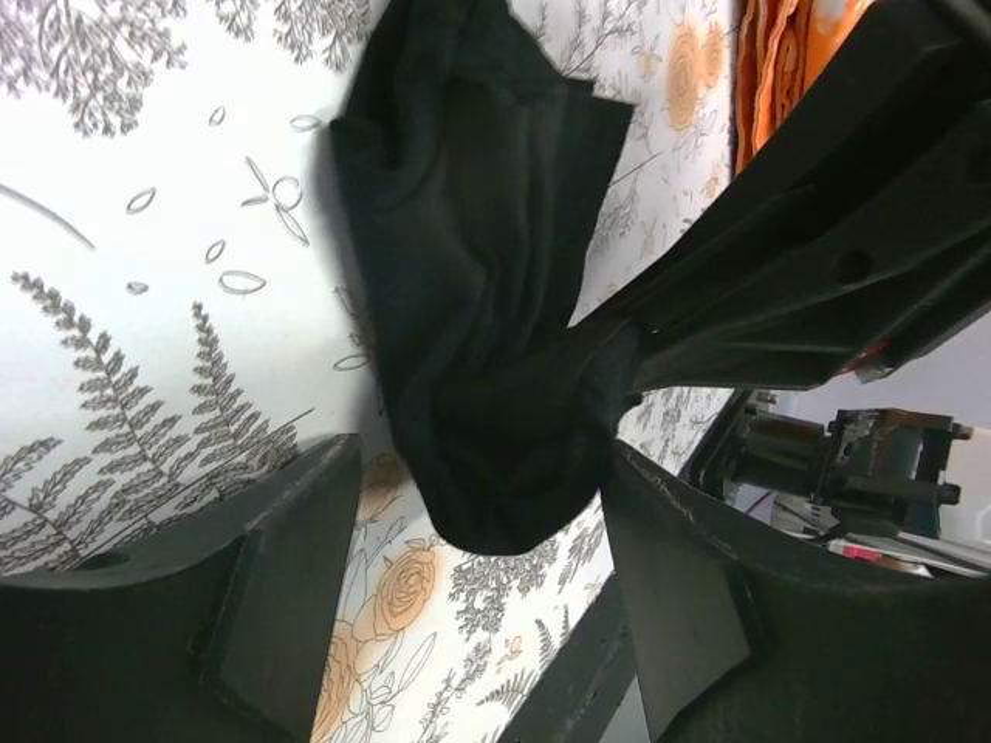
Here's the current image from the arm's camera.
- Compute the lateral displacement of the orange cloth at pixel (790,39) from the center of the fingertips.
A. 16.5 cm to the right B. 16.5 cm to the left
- A
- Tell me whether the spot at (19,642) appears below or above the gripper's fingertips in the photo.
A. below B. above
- A
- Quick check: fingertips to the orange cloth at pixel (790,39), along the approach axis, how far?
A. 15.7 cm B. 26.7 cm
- B
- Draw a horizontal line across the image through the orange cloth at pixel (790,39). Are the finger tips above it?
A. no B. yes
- A
